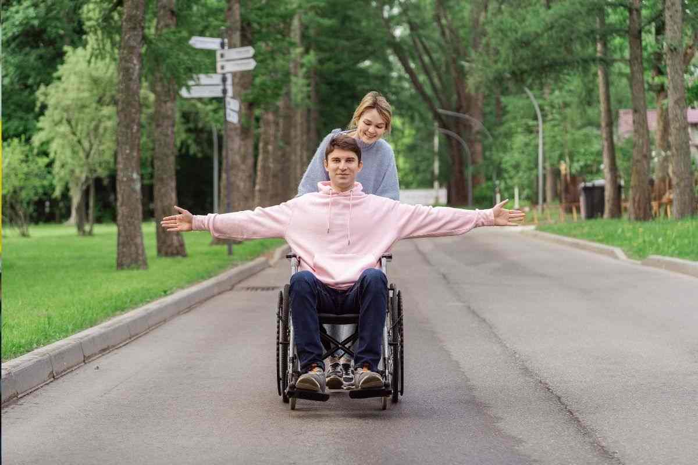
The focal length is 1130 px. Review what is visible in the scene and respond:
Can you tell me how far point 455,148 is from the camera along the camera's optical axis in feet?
219

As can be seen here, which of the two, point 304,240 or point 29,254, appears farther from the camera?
point 29,254

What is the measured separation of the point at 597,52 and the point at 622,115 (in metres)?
22.1

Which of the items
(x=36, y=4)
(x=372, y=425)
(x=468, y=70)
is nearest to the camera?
(x=372, y=425)

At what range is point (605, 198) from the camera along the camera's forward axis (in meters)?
35.4

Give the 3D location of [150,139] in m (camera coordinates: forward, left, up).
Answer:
(45.09, 7.96, 3.74)

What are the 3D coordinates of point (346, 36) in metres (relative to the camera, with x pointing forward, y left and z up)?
(55.12, 0.10, 9.61)

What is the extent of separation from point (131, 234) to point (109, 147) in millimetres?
21857

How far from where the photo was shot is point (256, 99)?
94.7ft

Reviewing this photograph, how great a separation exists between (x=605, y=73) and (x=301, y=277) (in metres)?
29.1

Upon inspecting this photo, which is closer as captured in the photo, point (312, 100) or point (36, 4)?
point (36, 4)

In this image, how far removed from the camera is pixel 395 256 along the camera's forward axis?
2458 centimetres

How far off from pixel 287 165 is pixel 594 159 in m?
13.2

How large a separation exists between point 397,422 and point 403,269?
13628 millimetres

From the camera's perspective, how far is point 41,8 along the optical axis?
62.6 ft

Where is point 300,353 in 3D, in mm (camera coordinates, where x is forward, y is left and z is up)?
(6367, 275, -683)

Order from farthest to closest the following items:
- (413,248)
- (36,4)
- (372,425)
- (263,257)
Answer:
(413,248) → (263,257) → (36,4) → (372,425)

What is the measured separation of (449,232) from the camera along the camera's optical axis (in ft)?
22.2

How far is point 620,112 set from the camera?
53.7 metres

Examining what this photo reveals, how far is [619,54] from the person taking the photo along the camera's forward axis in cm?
4000

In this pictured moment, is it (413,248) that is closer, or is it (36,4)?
(36,4)

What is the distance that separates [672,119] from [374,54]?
3099cm

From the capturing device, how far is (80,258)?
22156 mm
